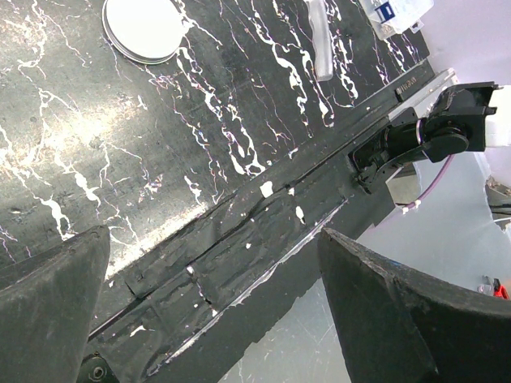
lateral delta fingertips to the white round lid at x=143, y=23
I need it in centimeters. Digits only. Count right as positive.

-7.4

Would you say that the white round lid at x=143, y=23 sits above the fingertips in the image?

yes

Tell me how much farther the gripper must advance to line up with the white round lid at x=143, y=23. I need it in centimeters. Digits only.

28.1

